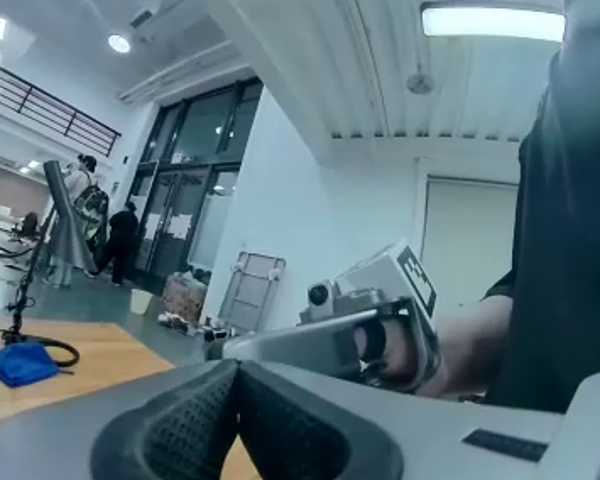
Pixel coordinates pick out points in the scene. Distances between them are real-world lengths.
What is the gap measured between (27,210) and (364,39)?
6138 mm

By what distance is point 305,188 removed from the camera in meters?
2.996

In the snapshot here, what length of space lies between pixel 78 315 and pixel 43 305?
0.390 m

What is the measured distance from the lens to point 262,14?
1.387 metres

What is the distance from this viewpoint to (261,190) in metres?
3.184

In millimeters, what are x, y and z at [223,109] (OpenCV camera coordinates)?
(-1320, -2461, 4278)

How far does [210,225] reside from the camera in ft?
12.188

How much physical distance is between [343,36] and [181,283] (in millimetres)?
3213

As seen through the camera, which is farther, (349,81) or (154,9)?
(154,9)

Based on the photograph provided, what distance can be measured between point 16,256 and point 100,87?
4.032 meters

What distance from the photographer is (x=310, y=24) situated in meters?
1.515

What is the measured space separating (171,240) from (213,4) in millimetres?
3535

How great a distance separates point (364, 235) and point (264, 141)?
6.107ft

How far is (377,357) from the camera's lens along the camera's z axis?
0.162 metres

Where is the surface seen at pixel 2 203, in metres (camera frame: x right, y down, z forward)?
(-5.564, -0.729, 2.780)

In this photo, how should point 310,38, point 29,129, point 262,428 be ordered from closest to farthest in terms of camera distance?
point 262,428 < point 310,38 < point 29,129

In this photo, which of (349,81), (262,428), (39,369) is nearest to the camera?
(262,428)

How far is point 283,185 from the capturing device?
3.107 m

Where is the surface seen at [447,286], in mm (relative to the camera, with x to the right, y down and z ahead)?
(1425, 436, 2397)

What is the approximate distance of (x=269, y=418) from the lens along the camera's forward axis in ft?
0.268

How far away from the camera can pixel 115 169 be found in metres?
4.602

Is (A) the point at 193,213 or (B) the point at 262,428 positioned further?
(A) the point at 193,213

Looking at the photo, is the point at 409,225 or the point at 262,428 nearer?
the point at 262,428
